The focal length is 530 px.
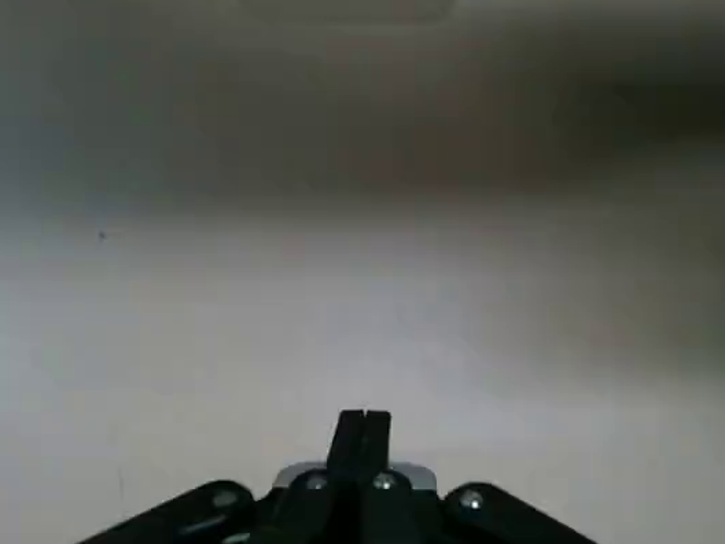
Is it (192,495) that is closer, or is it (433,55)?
(192,495)

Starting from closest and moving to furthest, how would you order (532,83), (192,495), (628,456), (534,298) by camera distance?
(192,495) < (532,83) < (534,298) < (628,456)

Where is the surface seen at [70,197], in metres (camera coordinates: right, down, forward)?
(-0.197, -0.051, 0.370)

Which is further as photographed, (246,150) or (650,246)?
(650,246)

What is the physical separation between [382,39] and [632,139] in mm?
210

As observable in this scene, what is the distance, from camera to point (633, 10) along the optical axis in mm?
387

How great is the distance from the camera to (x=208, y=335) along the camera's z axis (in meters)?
0.397

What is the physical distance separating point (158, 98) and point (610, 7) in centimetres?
33.4

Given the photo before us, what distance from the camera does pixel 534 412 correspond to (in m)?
0.438

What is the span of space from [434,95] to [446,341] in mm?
187

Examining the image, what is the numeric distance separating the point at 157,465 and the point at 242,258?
17.0cm

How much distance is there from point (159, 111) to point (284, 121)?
3.28 inches

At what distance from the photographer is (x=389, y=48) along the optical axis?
0.374 metres

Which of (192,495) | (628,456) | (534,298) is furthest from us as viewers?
(628,456)

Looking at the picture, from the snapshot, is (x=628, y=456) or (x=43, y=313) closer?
(x=43, y=313)

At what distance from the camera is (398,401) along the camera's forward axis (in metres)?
0.422

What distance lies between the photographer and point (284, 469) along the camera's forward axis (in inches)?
15.78

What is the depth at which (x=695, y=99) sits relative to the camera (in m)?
0.404

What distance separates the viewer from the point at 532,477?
44.8 cm

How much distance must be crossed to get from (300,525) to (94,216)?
0.339 m

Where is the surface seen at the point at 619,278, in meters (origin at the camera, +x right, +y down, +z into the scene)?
(0.211, 0.005, 0.424)

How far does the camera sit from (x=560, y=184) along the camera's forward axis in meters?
0.405

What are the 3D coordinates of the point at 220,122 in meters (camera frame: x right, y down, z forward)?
(-0.097, -0.103, 0.371)
